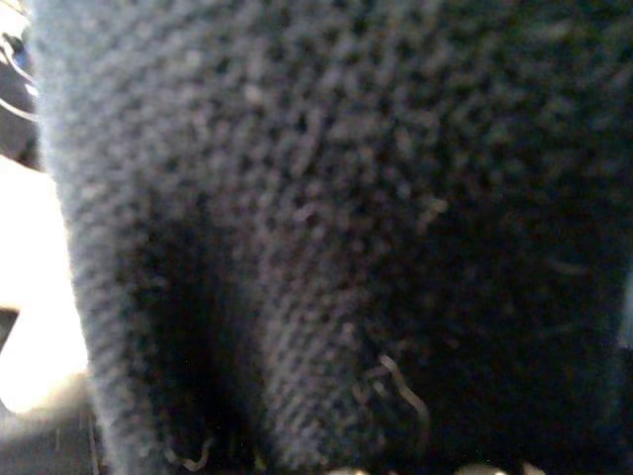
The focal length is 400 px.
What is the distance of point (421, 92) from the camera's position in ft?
0.154

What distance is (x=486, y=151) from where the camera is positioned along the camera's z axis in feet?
0.159

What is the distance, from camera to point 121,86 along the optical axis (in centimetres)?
5.0

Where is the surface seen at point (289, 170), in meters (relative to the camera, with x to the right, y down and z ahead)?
(-0.004, -0.008, 0.050)

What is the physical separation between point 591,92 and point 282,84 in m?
0.036

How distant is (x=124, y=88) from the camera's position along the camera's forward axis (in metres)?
0.050

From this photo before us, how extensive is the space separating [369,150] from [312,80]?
0.011 meters

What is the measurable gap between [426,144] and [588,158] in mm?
20

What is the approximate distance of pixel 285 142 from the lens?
1.95 inches

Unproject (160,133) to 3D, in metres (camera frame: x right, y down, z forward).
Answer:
(-0.020, -0.013, 0.051)

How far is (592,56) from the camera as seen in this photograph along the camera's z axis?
46 millimetres

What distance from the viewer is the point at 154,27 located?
0.155 ft

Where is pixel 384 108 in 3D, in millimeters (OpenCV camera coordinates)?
(8, -15, 48)

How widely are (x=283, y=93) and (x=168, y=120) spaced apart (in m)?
0.015

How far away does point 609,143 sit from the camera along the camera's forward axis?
48 millimetres

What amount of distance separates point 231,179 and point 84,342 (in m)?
0.035

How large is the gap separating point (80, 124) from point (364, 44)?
0.124ft

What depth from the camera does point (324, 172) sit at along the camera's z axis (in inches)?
1.97
